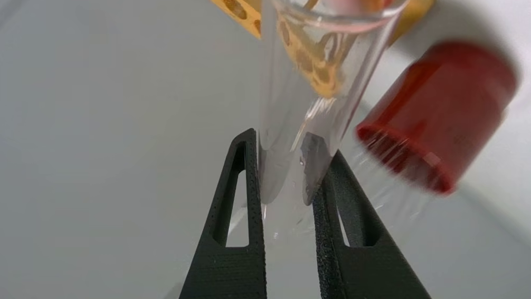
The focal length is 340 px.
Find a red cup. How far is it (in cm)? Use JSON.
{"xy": [428, 128], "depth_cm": 21.8}
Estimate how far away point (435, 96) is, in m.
0.224
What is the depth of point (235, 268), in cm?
7.7
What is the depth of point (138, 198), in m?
0.427
